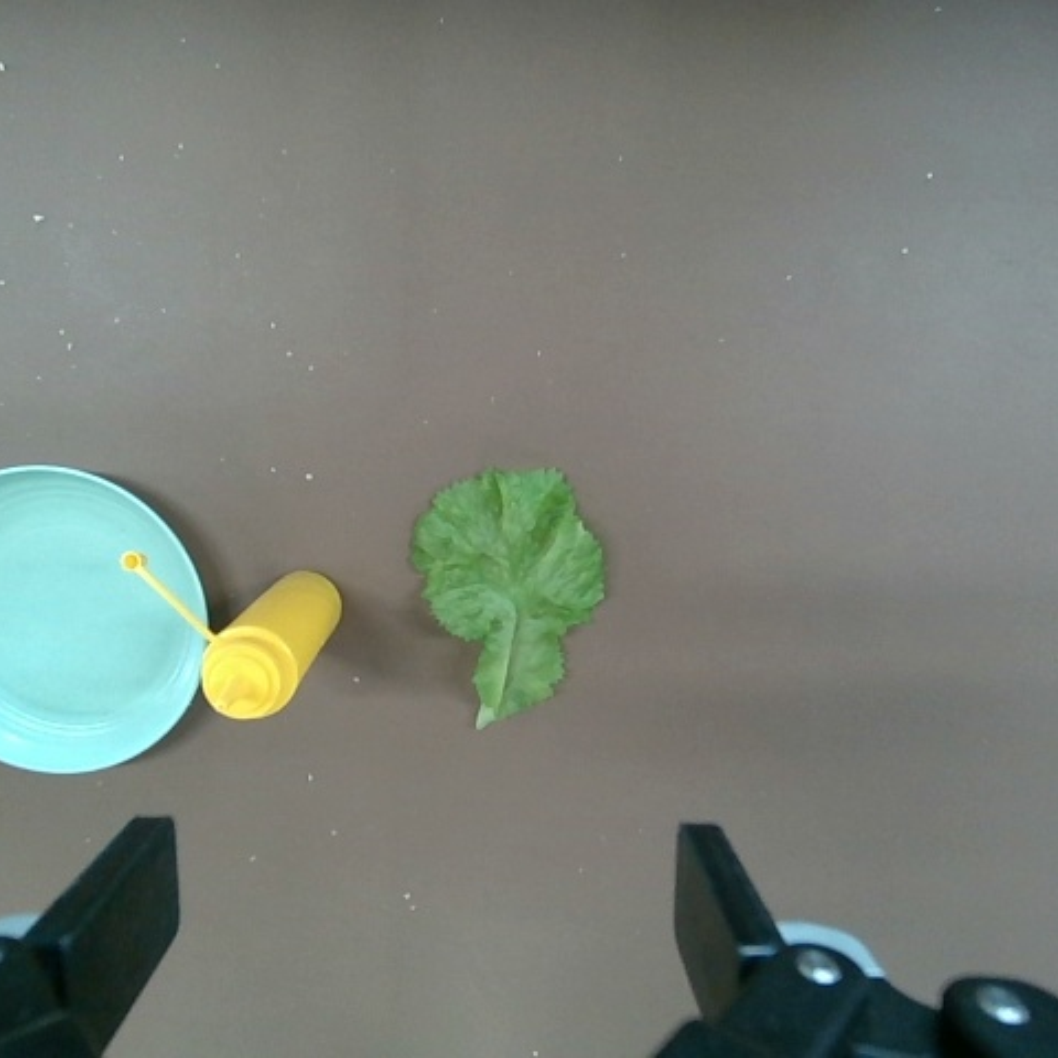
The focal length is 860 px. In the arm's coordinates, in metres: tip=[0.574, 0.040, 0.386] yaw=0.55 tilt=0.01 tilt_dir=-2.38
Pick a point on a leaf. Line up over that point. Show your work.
Leaf: at (508, 556)
Where the gripper would land: (475, 556)
Error right in the picture ≈ 0.021 m
Error up in the picture ≈ 0.000 m
Picture right, in the arm's axes = (cos(yaw), sin(yaw)) = (cos(0.55), sin(0.55)) = (0.853, 0.523)
Picture up, in the arm's axes = (-sin(yaw), cos(yaw)) = (-0.523, 0.853)
Move = error right × picture right + error up × picture up = 0.021 × (0.853, 0.523) + 0.000 × (-0.523, 0.853) = (0.018, 0.011) m
Target = tip + move = (0.574, 0.040) + (0.018, 0.011) = (0.592, 0.051) m
Length of the move = √(0.018² + 0.011²) = 0.021 m
Lined up to begin with (within 0.02 m)? 0.021 ≥ 0.02, so no
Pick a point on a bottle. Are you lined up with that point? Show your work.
Bottle: at (256, 662)
Where the gripper would land: (475, 556)
Error right in the picture ≈ -0.101 m
Error up in the picture ≈ -0.029 m
Picture right, in the arm's axes = (cos(yaw), sin(yaw)) = (cos(0.55), sin(0.55)) = (0.853, 0.523)
Picture up, in the arm's axes = (-sin(yaw), cos(yaw)) = (-0.523, 0.853)
Move = error right × picture right + error up × picture up = -0.101 × (0.853, 0.523) + (-0.029) × (-0.523, 0.853) = (-0.071, -0.078) m
Target = tip + move = (0.574, 0.040) + (-0.071, -0.078) = (0.503, -0.038) m
Length of the move = √((-0.071)² + (-0.078)²) = 0.105 m
Lined up (within 0.02 m)? 0.105 ≥ 0.02, so no
